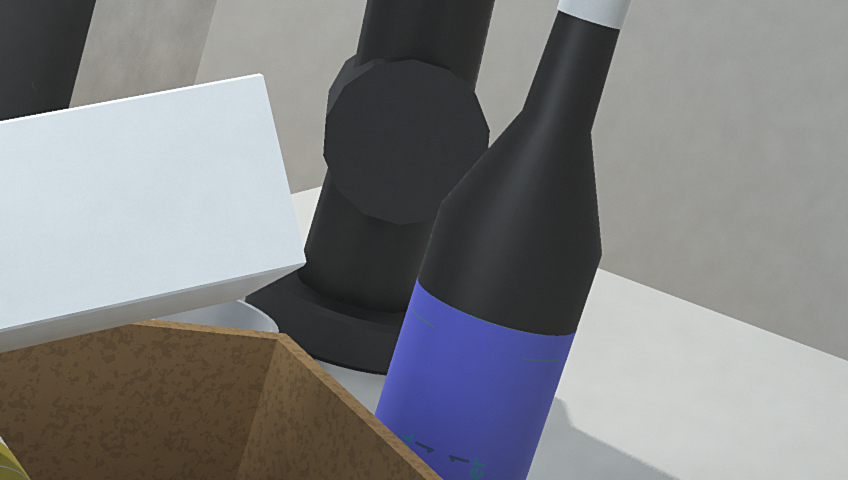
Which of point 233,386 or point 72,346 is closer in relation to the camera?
point 72,346

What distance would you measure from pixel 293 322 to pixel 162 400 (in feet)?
1.291

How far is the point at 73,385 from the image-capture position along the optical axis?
0.650m

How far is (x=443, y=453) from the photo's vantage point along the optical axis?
71.6 cm

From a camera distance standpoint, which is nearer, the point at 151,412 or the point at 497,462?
the point at 151,412

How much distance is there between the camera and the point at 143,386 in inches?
26.24

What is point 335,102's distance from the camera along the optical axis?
1034mm

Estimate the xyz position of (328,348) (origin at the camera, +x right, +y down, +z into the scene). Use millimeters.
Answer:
(-62, 71, 1061)

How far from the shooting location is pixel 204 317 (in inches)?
30.60

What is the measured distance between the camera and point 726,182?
390.2 centimetres

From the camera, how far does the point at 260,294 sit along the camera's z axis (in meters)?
1.088

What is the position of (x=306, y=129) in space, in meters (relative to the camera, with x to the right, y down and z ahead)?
(-0.245, -0.230, 3.389)

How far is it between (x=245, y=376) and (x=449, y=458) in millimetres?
99

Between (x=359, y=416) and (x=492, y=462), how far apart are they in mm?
110

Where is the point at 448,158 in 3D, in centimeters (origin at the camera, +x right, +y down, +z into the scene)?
(1.6, -5.2, 104.5)

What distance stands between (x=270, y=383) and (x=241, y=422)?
22 mm

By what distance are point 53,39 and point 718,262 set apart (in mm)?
3430

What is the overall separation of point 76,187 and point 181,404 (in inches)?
10.29

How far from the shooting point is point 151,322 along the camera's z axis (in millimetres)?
663

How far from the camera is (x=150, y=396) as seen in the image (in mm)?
670
